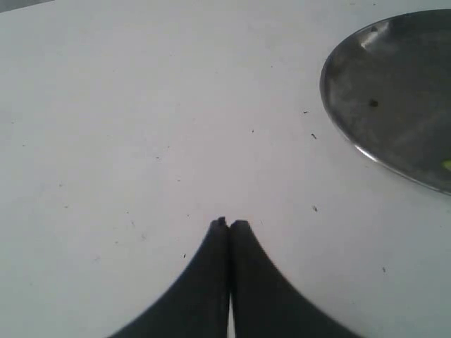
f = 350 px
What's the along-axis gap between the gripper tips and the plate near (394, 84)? 22 cm
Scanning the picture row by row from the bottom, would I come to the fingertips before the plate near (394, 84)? yes
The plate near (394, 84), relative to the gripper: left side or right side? right
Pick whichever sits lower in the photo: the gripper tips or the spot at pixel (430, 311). the spot at pixel (430, 311)
